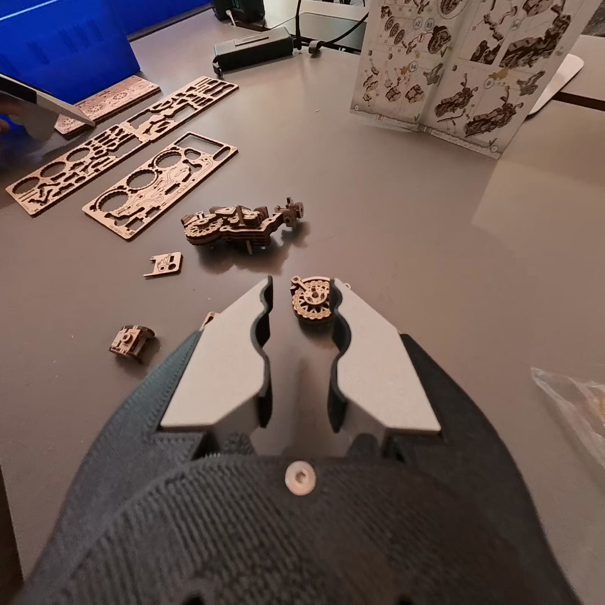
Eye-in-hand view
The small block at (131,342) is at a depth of 177 millimeters.
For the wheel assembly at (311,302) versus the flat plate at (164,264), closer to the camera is the wheel assembly.
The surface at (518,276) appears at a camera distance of 183 millimeters.
